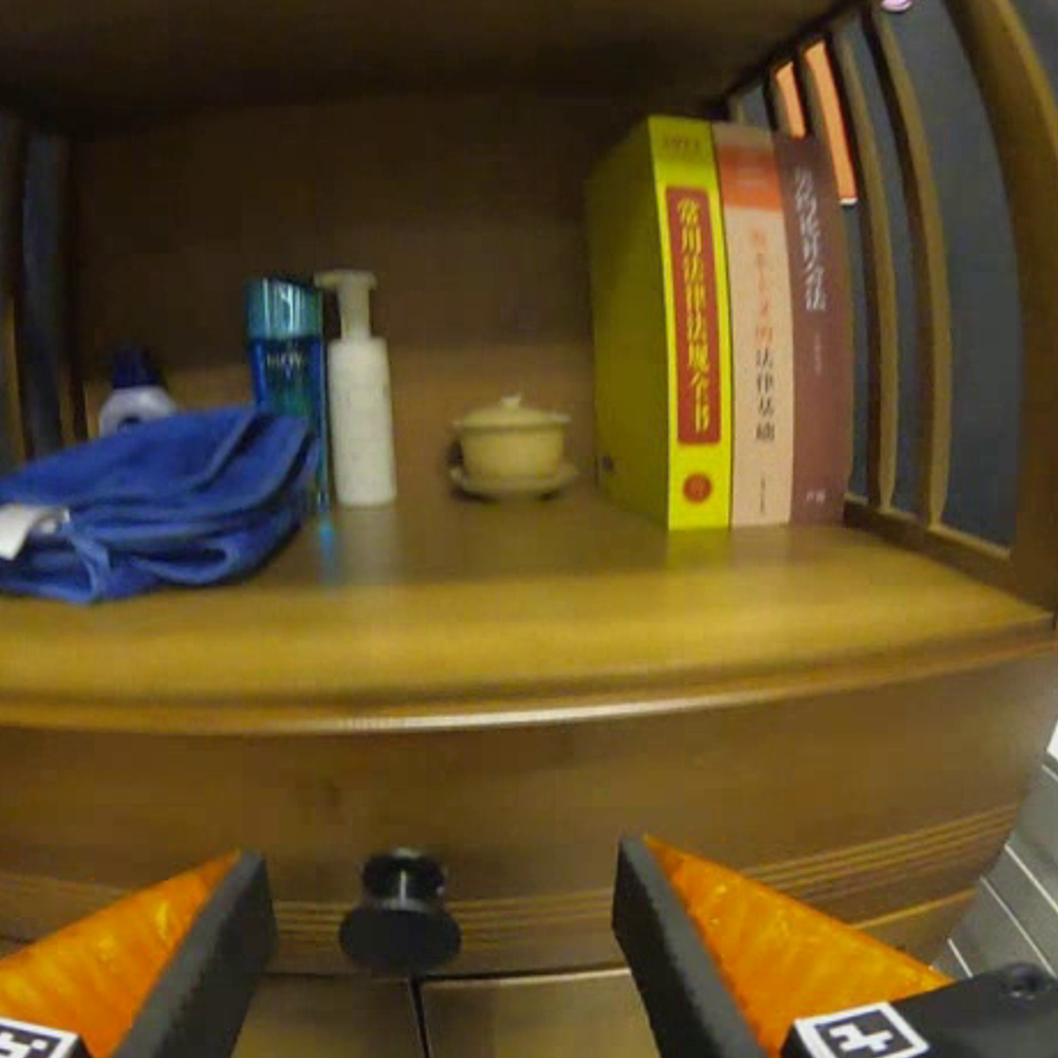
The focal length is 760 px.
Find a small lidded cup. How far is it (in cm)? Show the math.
Location: (512, 446)
Opposite edges: (451, 453), (565, 443)
Size in pixels = √((565 − 451)² + (453 − 443)²) = 114 px
Actual size ≈ 7.8 cm
Distance = focal length × actual size ÷ size in pixels = 760 × 7.8 ÷ 114 = 52.0 cm
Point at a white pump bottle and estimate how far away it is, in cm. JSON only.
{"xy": [358, 388], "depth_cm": 51.7}
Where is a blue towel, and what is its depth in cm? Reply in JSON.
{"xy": [132, 503], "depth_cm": 34.1}
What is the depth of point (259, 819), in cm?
23.5
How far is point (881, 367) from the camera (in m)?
0.358
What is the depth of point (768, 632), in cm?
25.6
